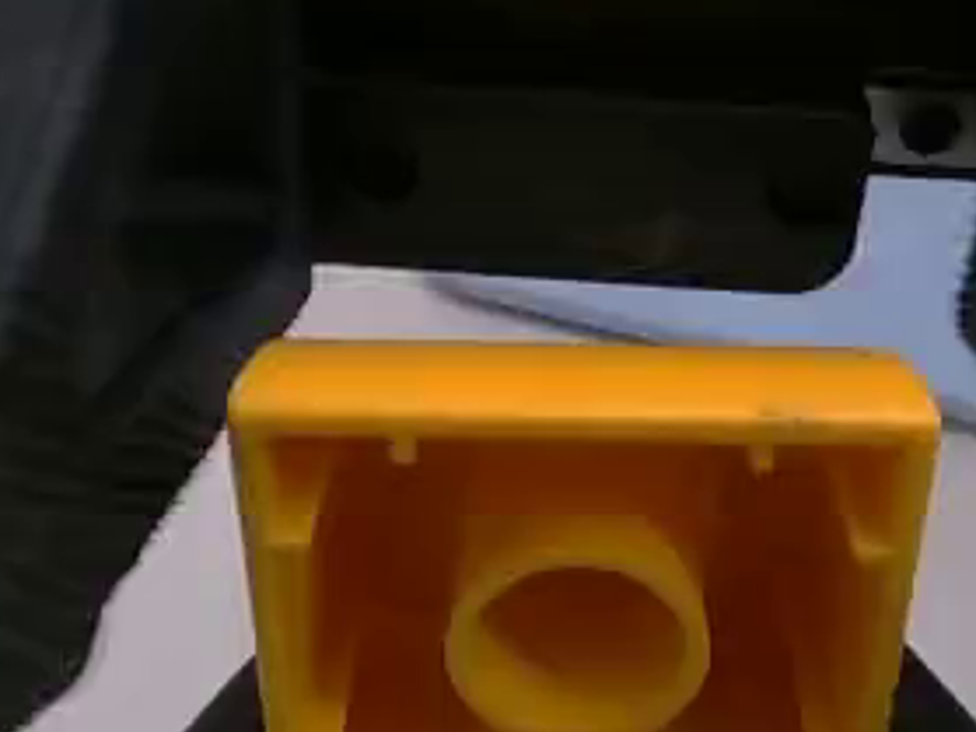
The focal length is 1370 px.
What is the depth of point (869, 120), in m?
0.121
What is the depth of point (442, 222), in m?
0.127
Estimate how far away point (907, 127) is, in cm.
12.3
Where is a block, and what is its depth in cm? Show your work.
Position in the image: (589, 394)
Edge pixels: (260, 679), (897, 679)
Apparent size = 897 - 260 = 637 px
Real size ≈ 3.3 cm
Depth = focal length × real size / apparent size = 1370 × 3.3 / 637 = 7.1 cm
